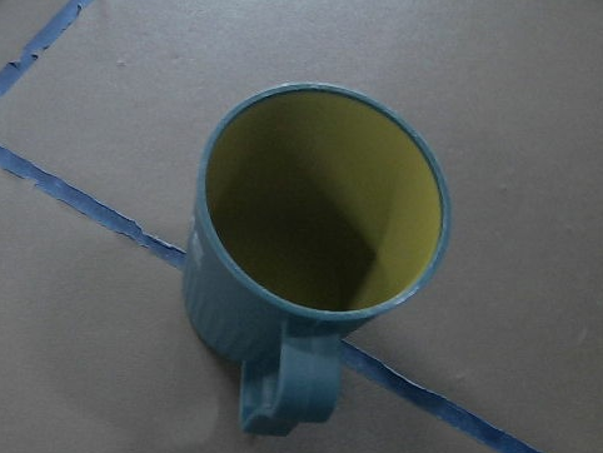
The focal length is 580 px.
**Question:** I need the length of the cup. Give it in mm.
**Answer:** About 116 mm.

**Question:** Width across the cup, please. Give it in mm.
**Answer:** Approximately 66 mm.

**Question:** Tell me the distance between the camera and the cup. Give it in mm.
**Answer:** 260 mm from the camera.

